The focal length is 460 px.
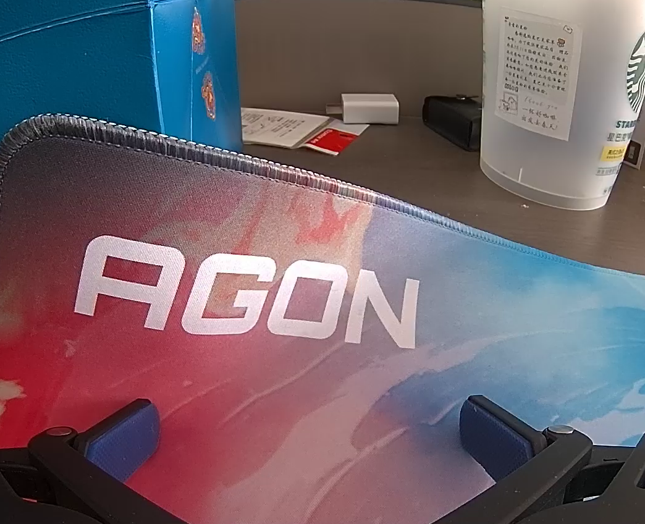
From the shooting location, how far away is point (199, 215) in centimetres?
12.4

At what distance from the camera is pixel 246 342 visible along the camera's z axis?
155 mm

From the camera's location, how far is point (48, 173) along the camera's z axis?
9.9cm

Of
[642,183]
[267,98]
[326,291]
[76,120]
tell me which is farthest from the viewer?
[267,98]

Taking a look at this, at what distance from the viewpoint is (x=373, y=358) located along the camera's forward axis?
0.173m

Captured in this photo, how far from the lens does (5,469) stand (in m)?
0.074

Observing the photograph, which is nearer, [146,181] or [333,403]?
[146,181]

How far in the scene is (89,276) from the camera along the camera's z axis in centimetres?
11.8

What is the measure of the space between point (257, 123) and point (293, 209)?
0.305 m

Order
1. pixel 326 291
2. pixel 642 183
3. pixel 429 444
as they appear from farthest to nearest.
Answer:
pixel 642 183, pixel 326 291, pixel 429 444

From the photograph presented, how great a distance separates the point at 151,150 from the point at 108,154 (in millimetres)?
11

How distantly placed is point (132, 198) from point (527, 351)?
0.160 metres

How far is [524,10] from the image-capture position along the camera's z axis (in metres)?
0.237

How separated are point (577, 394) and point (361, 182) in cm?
20.7

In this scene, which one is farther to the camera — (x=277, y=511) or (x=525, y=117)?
(x=525, y=117)

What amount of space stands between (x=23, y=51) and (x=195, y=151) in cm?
5.4

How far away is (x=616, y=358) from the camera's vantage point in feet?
0.570

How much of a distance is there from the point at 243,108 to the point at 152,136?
39.0cm

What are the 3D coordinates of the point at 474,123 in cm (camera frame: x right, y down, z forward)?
(12.8, -11.8, 36.3)

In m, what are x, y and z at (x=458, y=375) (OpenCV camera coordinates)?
(0.053, 0.043, 0.169)

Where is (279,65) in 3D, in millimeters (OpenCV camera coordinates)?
(-43, -202, 442)

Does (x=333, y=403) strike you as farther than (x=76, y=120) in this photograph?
Yes

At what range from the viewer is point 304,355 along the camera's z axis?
0.167 m
